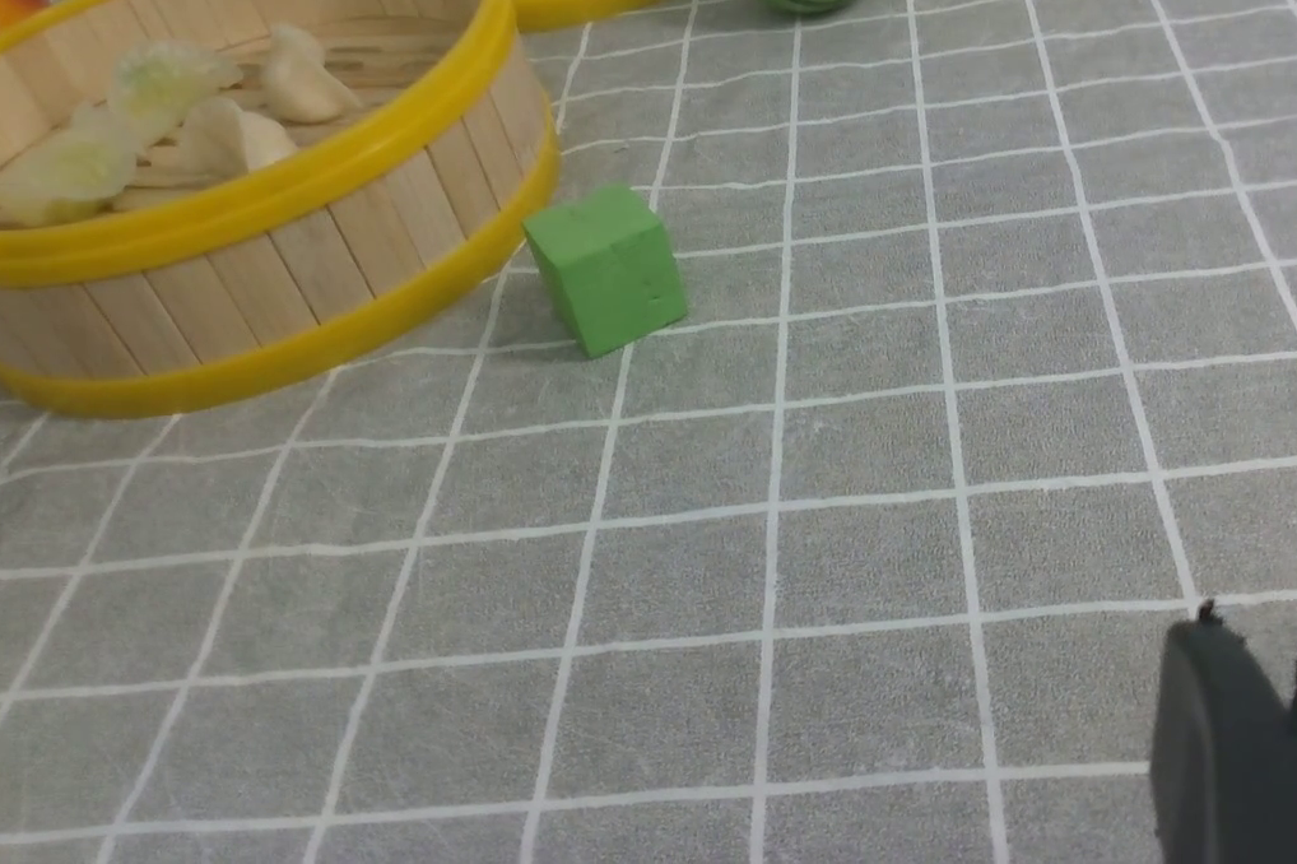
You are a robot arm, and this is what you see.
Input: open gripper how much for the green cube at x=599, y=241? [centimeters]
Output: 3.8
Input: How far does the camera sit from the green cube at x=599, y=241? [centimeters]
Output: 34.0
